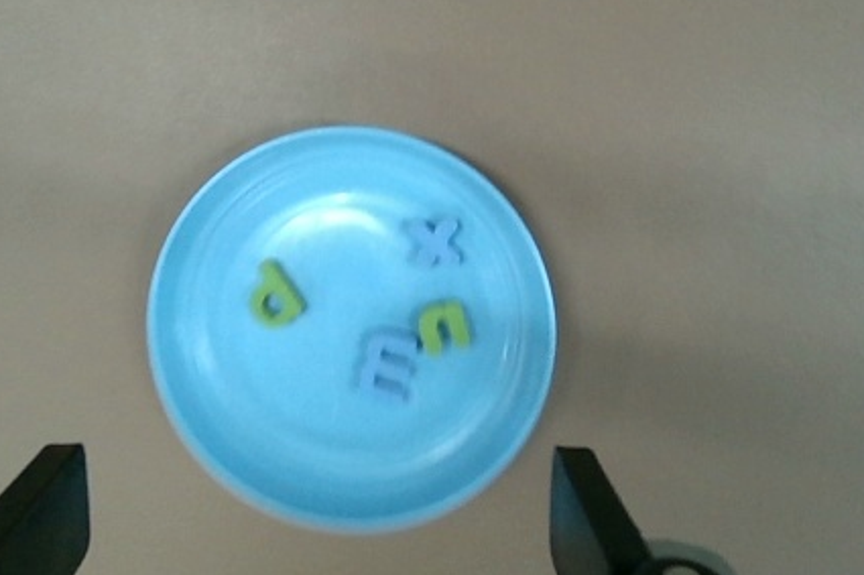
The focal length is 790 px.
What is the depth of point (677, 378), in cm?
39.6
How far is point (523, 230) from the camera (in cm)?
37.0
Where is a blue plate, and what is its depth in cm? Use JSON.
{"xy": [350, 328], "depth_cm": 40.4}
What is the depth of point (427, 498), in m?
0.391
